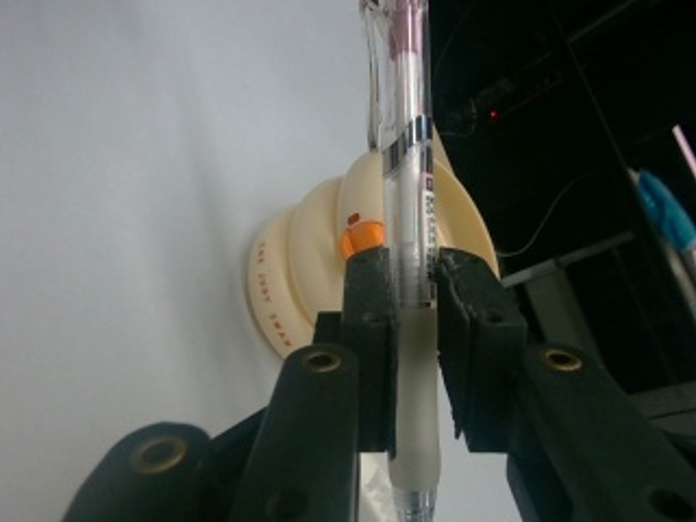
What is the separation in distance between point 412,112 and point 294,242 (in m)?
0.13

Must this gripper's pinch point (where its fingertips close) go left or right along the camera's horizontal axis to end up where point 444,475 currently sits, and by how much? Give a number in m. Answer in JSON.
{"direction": "right", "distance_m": 0.050}

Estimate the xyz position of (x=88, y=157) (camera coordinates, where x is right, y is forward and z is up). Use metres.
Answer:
(-0.112, 0.209, 0.045)

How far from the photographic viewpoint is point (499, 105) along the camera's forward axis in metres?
1.77

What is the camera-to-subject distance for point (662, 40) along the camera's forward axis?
1.24 meters

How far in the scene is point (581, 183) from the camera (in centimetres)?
155.8

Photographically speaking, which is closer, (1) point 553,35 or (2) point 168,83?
(2) point 168,83

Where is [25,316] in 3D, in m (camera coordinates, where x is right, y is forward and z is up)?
(-0.113, 0.170, -0.019)

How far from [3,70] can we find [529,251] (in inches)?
66.70

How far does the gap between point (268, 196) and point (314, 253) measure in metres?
0.09

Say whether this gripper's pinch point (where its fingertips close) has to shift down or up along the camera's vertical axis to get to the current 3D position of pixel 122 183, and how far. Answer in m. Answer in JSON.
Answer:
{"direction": "up", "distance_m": 0.041}

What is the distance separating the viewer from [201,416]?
0.664ft

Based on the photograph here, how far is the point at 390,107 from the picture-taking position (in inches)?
3.55

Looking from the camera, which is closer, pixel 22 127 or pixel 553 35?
pixel 22 127

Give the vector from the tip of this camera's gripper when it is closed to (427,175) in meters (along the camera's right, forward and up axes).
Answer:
(0.001, -0.023, 0.022)

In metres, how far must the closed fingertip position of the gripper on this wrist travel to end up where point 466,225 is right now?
0.15

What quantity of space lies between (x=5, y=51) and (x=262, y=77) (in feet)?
0.50

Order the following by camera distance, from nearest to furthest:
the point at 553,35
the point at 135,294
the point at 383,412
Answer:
the point at 383,412
the point at 135,294
the point at 553,35

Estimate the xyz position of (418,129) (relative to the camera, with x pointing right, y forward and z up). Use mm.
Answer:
(13, 88, 25)

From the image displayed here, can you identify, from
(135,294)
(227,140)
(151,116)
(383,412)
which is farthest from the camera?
(227,140)

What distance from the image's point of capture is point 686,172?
1254 millimetres

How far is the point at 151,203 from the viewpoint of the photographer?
0.22m

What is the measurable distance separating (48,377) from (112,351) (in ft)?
0.07

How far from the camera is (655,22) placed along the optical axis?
4.067 ft

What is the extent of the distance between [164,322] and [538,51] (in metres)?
1.57

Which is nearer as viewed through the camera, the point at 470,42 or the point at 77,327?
the point at 77,327

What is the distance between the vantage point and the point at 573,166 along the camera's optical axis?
156.3 cm
